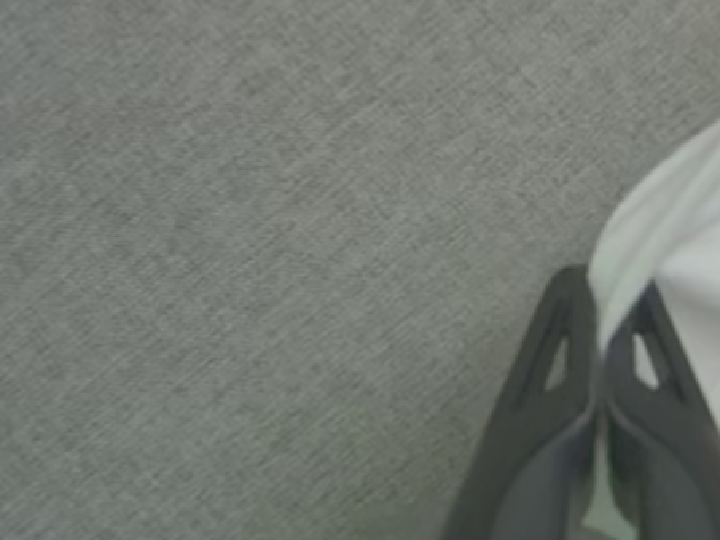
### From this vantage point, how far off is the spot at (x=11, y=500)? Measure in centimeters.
16.4 centimeters.

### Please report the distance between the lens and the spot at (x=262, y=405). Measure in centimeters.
15.3 centimeters.

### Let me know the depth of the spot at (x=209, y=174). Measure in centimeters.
16.2 centimeters.

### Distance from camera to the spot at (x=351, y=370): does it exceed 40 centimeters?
No.

